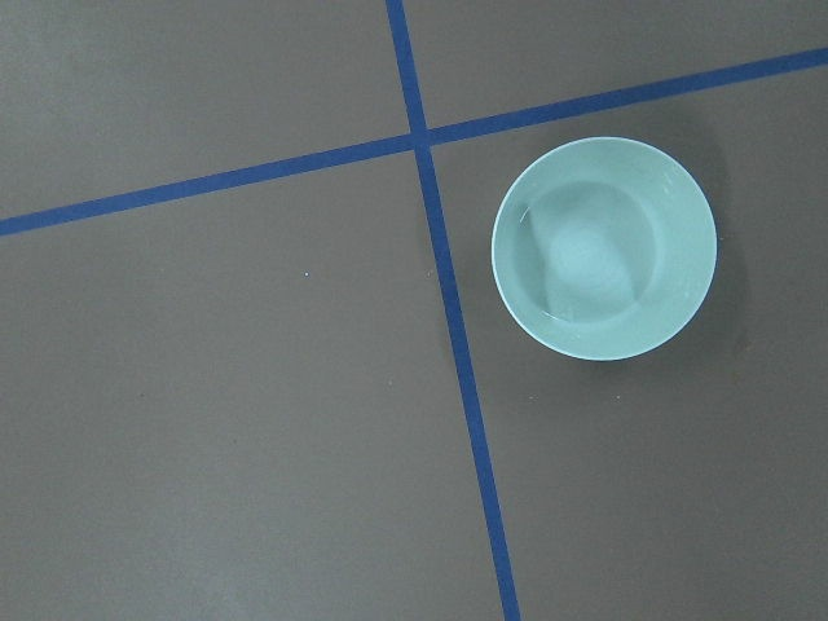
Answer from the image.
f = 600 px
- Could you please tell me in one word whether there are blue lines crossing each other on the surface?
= Yes
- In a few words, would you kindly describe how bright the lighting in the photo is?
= Fairly dim and soft
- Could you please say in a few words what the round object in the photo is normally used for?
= Holding or serving food
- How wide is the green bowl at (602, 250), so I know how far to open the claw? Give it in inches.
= 4.8
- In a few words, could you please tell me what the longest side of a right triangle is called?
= The hypotenuse
